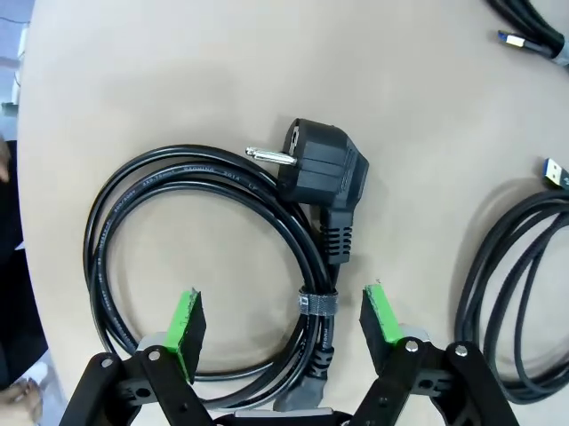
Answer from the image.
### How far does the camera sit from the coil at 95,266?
175mm

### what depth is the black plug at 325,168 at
131mm

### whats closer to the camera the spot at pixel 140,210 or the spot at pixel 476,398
the spot at pixel 476,398

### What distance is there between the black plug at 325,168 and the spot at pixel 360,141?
36mm

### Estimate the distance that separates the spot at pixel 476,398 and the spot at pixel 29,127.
290mm

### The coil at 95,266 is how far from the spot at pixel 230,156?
110mm

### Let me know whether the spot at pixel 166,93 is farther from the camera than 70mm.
yes

